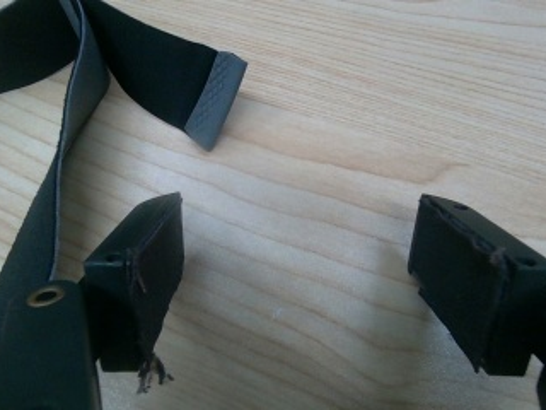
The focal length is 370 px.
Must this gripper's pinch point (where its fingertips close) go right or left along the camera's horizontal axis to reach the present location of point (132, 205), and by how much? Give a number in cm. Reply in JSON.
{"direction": "left", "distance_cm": 5.0}

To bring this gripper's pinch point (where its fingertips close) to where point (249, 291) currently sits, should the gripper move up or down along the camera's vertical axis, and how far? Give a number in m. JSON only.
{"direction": "down", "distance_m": 0.018}

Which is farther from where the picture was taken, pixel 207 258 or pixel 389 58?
pixel 389 58

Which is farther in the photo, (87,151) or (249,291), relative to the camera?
(87,151)

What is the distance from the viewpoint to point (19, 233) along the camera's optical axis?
10.4 centimetres

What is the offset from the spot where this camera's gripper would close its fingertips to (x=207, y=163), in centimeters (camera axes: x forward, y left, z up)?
(1.2, 2.7, 2.1)

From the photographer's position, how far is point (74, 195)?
0.118 m

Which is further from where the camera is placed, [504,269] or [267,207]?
[267,207]

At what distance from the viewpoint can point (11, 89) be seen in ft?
0.452

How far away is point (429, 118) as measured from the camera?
0.448 feet

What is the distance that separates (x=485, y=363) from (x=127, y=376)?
0.079 m

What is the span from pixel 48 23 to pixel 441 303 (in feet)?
0.488

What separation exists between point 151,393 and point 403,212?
3.49 inches

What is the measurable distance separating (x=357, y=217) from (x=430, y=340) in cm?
4.0

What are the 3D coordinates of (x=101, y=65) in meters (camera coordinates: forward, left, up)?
(0.127, 0.060, 0.049)

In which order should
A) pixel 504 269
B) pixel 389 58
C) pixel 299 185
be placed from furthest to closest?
pixel 389 58, pixel 299 185, pixel 504 269

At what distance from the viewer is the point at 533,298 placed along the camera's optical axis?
0.064 meters

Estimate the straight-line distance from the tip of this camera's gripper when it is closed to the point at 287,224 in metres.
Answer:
0.003

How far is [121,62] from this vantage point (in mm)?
127

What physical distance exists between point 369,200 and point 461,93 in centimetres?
6.2

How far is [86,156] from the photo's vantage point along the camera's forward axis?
4.93 inches

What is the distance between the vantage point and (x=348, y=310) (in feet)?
0.339

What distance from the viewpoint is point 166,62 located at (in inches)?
4.64

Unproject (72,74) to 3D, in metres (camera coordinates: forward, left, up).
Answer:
(0.106, 0.059, 0.038)

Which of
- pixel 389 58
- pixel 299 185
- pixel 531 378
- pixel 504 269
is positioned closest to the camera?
pixel 504 269

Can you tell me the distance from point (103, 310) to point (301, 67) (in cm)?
11.8

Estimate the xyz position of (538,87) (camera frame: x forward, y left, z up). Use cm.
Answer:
(14.5, -10.2, 4.5)
